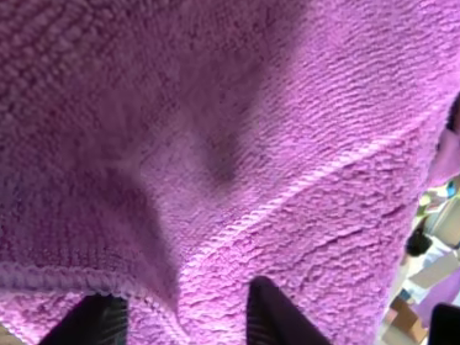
Q1. How would the gripper need to translate, in its own coordinates, for its tips to touch the cloth near <216, 117>?
A: right 0.9 cm / up 3.6 cm / forward 2.4 cm
B: right 0.9 cm / down 3.6 cm / forward 2.4 cm
A1. A

